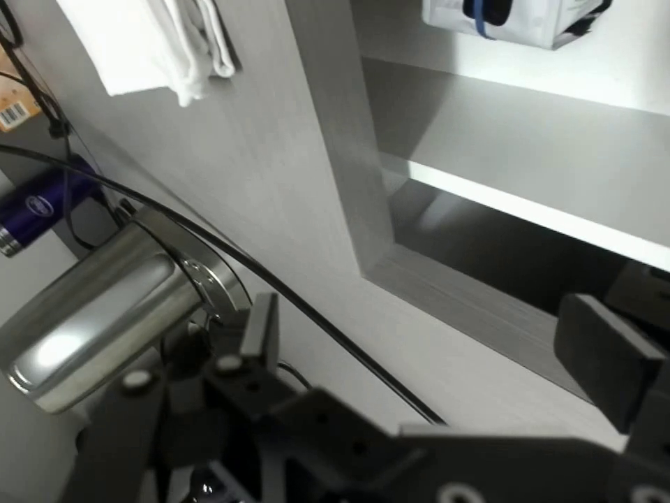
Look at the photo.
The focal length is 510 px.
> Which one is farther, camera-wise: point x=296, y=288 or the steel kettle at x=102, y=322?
I'd go with the steel kettle at x=102, y=322.
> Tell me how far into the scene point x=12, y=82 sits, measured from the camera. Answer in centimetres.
Depth: 66.4 cm.
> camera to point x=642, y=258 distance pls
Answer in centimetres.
It's about 28.1 cm away.
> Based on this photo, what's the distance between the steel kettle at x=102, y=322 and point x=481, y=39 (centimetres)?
47.7 cm
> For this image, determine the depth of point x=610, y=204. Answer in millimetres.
Roughly 292 mm from the viewpoint.
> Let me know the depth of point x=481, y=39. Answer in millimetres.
Close to 372 mm.
